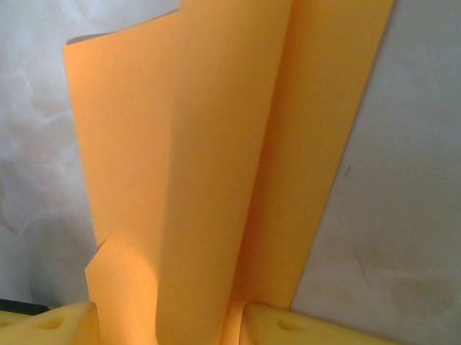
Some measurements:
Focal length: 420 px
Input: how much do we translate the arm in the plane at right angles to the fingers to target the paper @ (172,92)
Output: 1 mm left; 48 mm up
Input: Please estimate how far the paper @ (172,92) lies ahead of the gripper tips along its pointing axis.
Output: 18 mm
